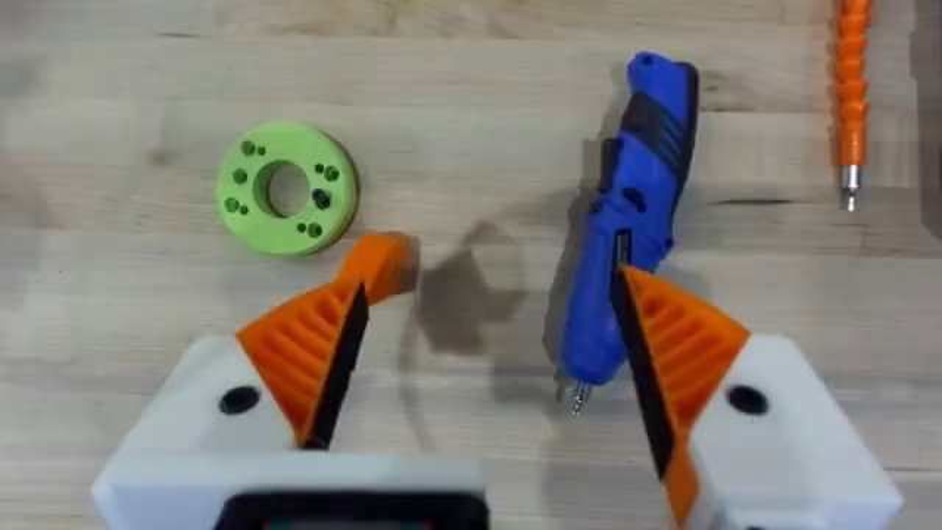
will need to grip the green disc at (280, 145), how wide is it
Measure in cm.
9.2 cm
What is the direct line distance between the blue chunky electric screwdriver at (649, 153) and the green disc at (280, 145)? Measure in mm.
233 mm
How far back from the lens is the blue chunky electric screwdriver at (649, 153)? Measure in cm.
32.1 cm
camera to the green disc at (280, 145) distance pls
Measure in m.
0.350 m
